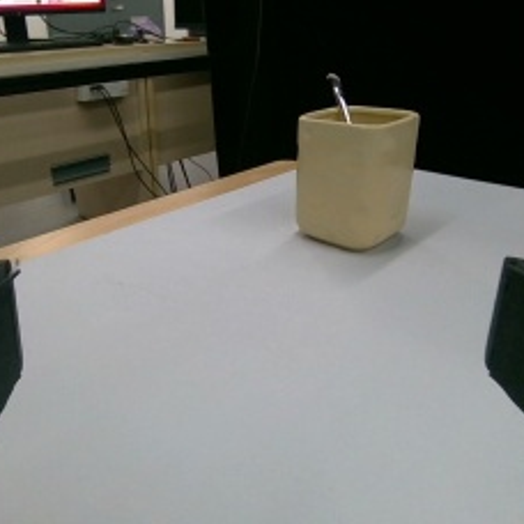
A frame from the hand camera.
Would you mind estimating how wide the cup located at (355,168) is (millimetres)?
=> About 97 millimetres.
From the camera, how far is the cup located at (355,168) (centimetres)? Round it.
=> That's 40 centimetres.
